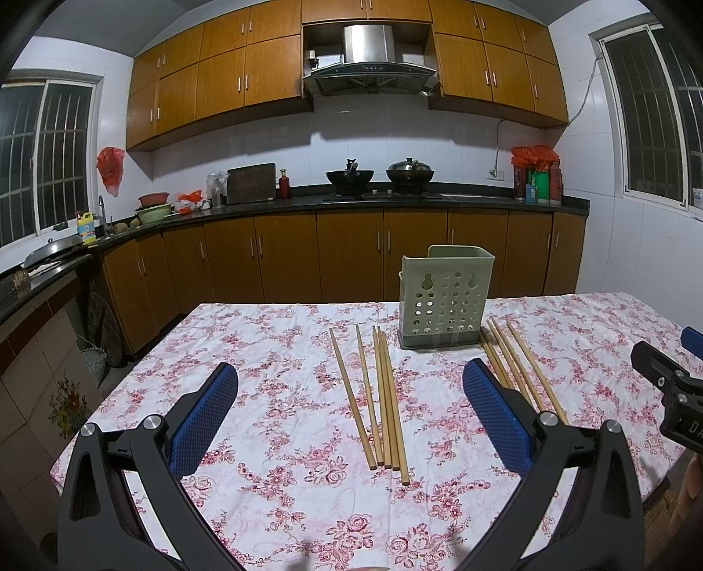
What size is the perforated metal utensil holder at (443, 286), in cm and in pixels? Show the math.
Physical span ~ 15.5 cm
Edge pixels: (447, 245), (447, 346)
Span in pixels = 346 - 245 = 101 px
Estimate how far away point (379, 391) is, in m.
0.309
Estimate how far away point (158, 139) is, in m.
1.566
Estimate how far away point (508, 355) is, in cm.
35.1
